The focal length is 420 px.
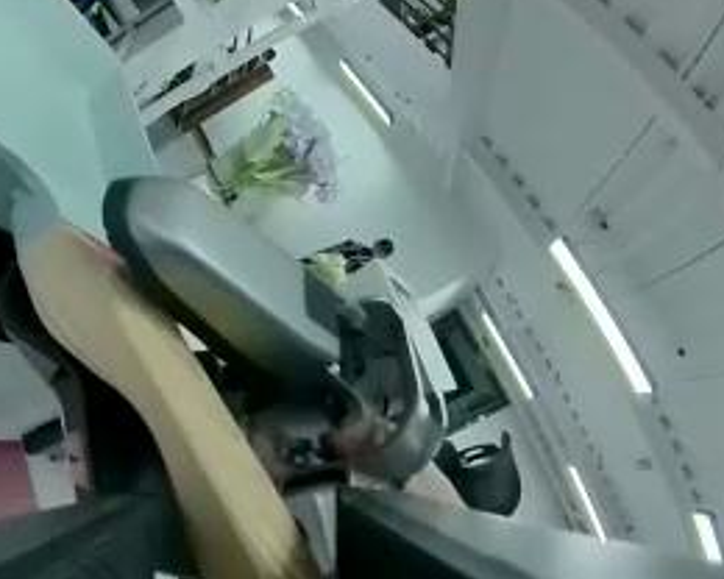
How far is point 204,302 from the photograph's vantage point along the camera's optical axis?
98mm

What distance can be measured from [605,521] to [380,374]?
6.332 metres

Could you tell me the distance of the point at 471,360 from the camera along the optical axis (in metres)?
5.820

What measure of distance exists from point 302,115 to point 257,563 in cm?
48.5

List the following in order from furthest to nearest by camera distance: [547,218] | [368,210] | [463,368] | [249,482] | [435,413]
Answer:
[463,368] → [368,210] → [547,218] → [435,413] → [249,482]

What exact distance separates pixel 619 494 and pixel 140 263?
6235 mm

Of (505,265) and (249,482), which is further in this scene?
(505,265)

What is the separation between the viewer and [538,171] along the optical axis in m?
3.480

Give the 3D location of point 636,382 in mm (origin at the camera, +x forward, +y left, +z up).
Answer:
(2806, -1921, -625)

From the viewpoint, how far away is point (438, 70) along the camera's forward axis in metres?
4.126

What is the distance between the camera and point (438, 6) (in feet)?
14.680

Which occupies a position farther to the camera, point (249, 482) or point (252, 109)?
point (252, 109)

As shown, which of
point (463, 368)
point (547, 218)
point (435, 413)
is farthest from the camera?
point (463, 368)

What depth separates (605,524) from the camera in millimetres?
4844

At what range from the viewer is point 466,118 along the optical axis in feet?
12.031

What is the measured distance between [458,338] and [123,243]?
5.975 meters

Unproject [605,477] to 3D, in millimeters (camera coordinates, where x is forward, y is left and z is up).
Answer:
(4956, -3131, -2283)

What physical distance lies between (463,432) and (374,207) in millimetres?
3246

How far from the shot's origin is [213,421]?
0.292ft

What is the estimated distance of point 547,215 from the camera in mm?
3740

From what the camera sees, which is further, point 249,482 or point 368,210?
point 368,210

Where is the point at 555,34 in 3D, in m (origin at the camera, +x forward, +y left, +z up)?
(2.395, -1.261, 1.537)

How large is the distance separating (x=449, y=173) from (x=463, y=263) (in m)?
1.009
